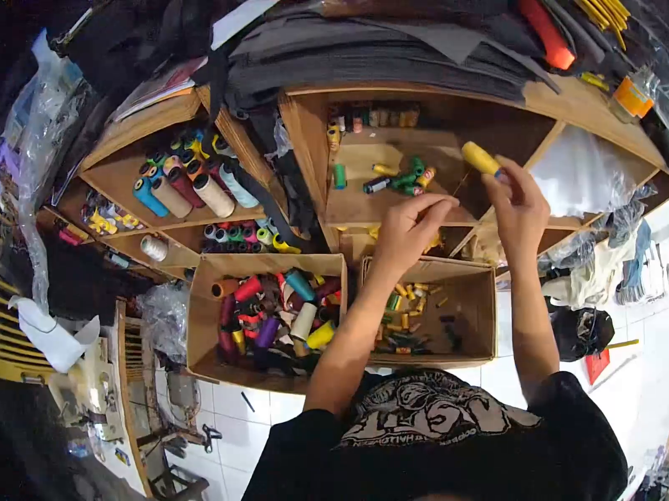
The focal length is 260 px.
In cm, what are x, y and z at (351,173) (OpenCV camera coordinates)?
(3.4, -16.7, 54.1)

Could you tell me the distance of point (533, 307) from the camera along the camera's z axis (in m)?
0.25

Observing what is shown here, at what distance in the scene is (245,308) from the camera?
80.8 cm

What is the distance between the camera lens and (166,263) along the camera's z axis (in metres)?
0.97

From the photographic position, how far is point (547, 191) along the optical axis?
33.6 cm

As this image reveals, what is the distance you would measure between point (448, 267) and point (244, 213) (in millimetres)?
535

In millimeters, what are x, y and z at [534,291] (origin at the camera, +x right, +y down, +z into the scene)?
(246, 51, 245)

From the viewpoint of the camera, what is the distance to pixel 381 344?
2.748 ft

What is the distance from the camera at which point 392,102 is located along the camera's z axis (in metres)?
0.51

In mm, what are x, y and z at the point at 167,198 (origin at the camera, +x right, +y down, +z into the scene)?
(-386, -119, 491)

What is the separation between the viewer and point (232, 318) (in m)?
0.80

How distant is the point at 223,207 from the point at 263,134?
204mm

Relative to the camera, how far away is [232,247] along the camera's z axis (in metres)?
0.73

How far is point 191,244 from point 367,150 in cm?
61.3

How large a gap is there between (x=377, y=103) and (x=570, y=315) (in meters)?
1.66

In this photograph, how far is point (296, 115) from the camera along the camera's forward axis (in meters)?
0.29
